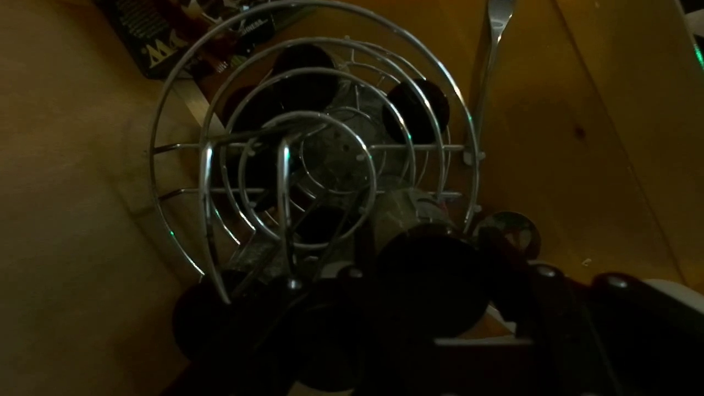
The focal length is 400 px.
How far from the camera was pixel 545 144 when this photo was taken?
0.364 metres

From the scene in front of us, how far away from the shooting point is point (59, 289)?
0.587 feet

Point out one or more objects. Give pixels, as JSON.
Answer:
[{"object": "rack", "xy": [282, 192]}]

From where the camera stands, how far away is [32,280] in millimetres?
171

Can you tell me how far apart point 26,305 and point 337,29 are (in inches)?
11.76

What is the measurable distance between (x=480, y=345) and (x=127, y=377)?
170mm

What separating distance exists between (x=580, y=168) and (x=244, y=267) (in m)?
0.319

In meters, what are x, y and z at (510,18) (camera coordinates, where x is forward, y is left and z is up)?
(0.342, -0.132, 0.153)

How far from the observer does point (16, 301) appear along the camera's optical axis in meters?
0.163

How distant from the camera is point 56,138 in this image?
0.215 metres

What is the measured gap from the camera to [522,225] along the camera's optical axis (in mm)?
367

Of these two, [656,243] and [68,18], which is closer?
[68,18]

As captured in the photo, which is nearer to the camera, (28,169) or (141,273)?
(28,169)

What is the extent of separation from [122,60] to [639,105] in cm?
41.9

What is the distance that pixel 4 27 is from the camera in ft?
0.722

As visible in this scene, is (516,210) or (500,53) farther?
(516,210)

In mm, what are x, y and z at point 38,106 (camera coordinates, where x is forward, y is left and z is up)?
(214, 168, 50)

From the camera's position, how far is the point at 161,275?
9.15 inches
